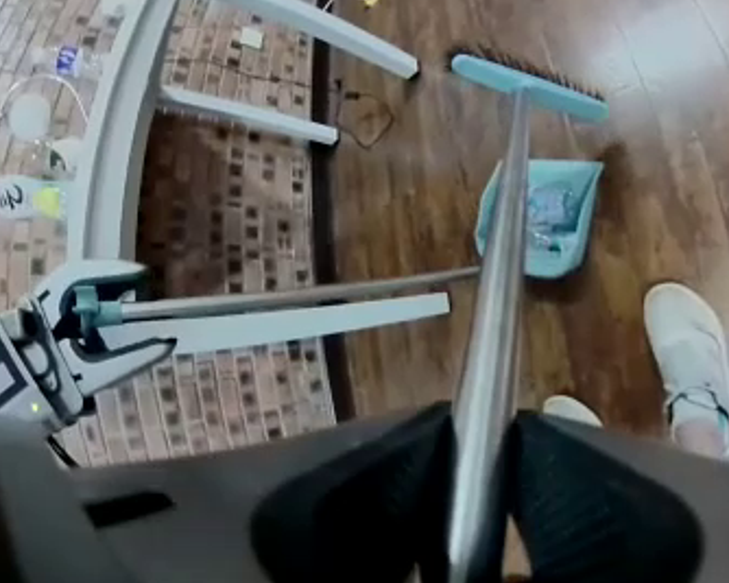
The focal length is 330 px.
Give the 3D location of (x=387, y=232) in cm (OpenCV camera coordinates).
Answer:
(6.9, -18.8, 106.6)

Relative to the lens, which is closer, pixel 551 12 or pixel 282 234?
pixel 551 12

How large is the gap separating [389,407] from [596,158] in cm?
98.2

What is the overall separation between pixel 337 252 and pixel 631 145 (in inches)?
43.38

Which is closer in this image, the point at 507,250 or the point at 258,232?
the point at 507,250

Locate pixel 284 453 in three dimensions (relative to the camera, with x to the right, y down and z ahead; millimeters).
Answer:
(-20, 38, 80)

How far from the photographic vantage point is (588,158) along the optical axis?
1.634ft

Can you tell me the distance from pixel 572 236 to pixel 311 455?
57.7cm

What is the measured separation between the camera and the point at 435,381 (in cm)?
93.0

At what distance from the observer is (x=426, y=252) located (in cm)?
91.8

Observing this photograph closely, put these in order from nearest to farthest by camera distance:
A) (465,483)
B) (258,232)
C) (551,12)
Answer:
(465,483), (551,12), (258,232)

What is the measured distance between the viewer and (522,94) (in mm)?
311

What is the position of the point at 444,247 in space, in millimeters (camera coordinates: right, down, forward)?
(207, -114, 858)

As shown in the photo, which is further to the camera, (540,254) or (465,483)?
(540,254)

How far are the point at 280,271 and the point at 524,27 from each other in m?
1.098

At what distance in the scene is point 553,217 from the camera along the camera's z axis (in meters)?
0.521

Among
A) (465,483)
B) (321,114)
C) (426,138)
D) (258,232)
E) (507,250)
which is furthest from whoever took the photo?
(321,114)

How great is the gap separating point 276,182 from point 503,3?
0.992 m

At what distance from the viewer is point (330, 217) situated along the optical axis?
4.498 ft

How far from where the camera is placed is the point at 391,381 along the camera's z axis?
1.105 meters

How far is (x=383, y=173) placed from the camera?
1.072 metres

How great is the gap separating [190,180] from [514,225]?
122.3 cm

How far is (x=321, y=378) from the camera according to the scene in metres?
1.281
